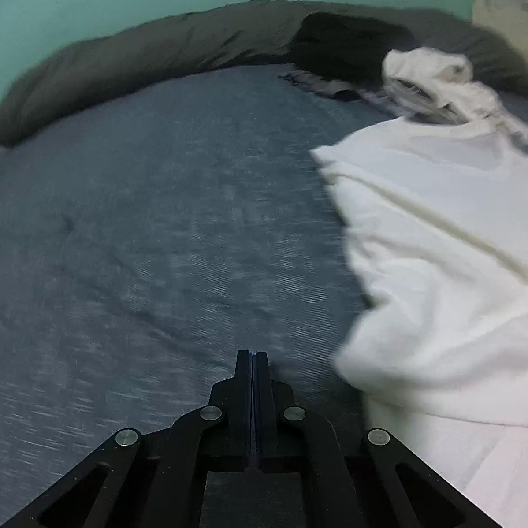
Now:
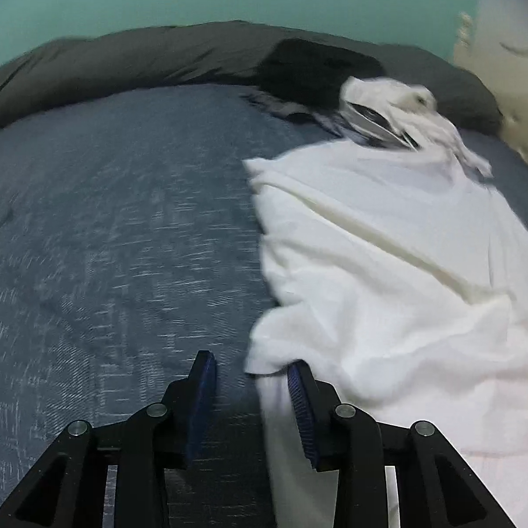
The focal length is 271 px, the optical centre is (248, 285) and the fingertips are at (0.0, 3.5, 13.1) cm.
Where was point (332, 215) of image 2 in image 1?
[403, 203]
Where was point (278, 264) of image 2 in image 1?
[366, 258]
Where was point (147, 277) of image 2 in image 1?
[243, 278]
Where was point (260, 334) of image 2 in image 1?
[362, 329]
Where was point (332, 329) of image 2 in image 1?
[419, 320]
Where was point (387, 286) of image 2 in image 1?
[461, 274]
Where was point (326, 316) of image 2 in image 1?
[413, 307]
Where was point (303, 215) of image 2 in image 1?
[382, 207]
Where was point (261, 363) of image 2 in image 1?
[361, 358]
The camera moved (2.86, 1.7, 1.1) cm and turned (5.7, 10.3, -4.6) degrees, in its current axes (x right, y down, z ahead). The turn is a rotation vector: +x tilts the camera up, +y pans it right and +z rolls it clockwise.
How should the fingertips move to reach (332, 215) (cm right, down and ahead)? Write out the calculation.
Same point in image 1: (403, 203)
Lens distortion: too large to triangulate
Estimated depth ~ 19.3 cm
Right of the camera ~ 6.4 cm
Down from the camera ~ -5.3 cm
From the fingertips = (right, down, depth) - fingertips = (6.4, -5.3, 19.3) - (0.0, 3.5, 13.1) = (6.4, -8.8, 6.2) cm
Is that point where the fingertips would close? no
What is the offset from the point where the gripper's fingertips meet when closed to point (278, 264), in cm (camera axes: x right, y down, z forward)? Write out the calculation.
Same point in image 1: (366, 258)
Lens distortion: too large to triangulate
Estimated depth ~ 17.4 cm
Right of the camera = (x - centre x) * depth / focal length = (278 - 248) * 17.4 / 271 = 1.9 cm
Down from the camera = (y - centre y) * depth / focal length = (264 - 285) * 17.4 / 271 = -1.3 cm
From the fingertips = (right, down, depth) - fingertips = (1.9, -1.3, 17.4) - (0.0, 3.5, 13.1) = (1.9, -4.8, 4.3) cm
Is that point where the fingertips would close? no
